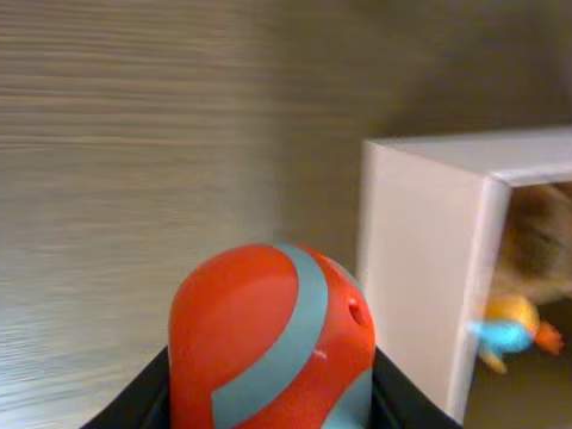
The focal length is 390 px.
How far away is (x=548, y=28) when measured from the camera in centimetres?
26.4

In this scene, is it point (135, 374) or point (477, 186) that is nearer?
point (477, 186)

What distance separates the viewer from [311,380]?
0.215ft

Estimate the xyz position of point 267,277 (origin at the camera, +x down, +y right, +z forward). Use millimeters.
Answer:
(12, -4, 74)

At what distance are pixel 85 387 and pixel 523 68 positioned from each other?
0.365 metres

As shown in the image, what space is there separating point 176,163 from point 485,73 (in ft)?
0.690

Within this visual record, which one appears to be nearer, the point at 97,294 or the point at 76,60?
the point at 76,60

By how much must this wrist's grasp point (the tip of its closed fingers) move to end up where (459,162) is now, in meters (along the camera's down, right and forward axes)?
(-0.058, 0.085, 0.088)

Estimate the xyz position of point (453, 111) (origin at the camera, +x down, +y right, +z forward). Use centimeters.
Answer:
(-6.9, 11.2, 26.2)

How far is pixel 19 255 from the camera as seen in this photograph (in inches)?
8.40

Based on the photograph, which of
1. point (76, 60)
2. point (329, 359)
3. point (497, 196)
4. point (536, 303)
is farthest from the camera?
point (536, 303)

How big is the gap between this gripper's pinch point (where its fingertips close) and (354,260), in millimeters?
189

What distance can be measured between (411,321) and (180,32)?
0.202 metres

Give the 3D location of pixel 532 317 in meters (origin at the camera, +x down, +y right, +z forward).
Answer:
(0.073, 0.173, 0.274)

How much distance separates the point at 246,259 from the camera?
7.9 centimetres

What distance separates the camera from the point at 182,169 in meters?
0.226

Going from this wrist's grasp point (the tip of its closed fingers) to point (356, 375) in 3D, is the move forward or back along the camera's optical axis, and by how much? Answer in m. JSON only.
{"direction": "back", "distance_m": 0.025}

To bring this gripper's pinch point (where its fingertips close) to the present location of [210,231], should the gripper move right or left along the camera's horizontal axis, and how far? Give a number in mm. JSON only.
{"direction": "left", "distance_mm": 44}

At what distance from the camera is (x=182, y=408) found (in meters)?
0.068

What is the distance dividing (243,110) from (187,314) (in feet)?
0.566

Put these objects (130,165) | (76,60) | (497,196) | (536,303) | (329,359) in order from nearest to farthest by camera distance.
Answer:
(329,359) < (497,196) < (76,60) < (130,165) < (536,303)

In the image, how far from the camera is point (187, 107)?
0.216 m

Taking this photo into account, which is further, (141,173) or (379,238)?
(379,238)

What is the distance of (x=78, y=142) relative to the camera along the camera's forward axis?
20.5cm

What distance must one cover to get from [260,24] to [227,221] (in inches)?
4.54

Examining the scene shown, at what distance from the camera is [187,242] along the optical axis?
0.239 meters

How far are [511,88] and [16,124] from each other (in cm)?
30.8
